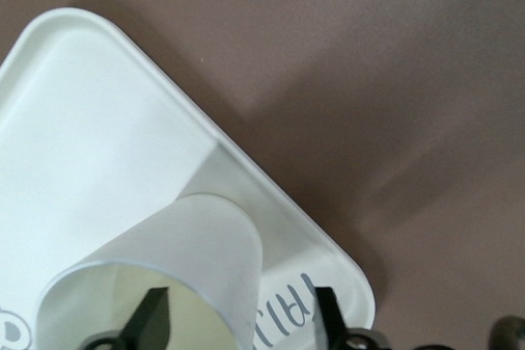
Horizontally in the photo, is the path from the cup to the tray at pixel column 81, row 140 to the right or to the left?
left
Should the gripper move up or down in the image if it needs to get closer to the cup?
up
